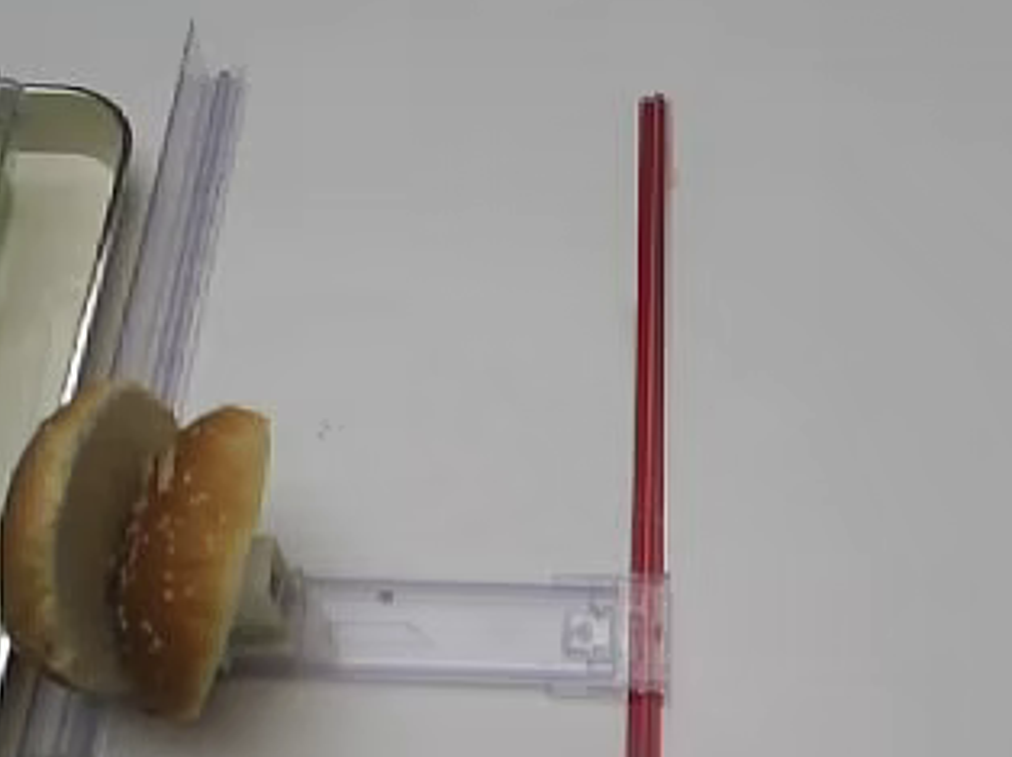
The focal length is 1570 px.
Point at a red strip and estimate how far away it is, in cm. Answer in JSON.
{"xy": [646, 703], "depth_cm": 47.5}
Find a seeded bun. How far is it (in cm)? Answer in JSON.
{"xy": [201, 500], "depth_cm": 41.1}
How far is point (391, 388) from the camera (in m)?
0.532
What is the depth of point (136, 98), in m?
0.597
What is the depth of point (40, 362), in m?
0.534
